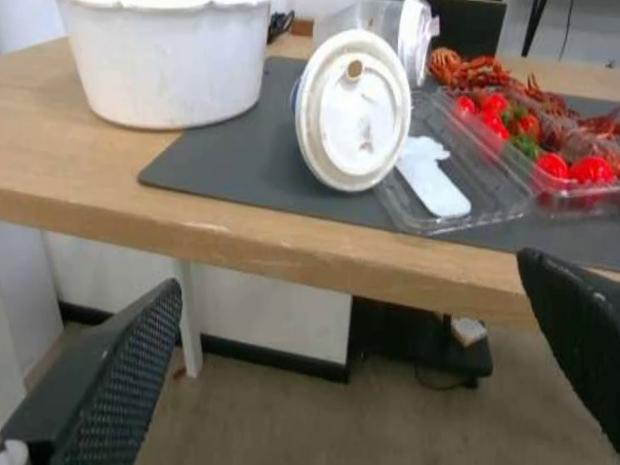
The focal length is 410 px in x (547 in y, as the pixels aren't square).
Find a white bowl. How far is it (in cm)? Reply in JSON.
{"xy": [167, 44], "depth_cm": 35.5}
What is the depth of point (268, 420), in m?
1.06
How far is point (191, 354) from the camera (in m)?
1.12
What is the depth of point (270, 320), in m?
1.14
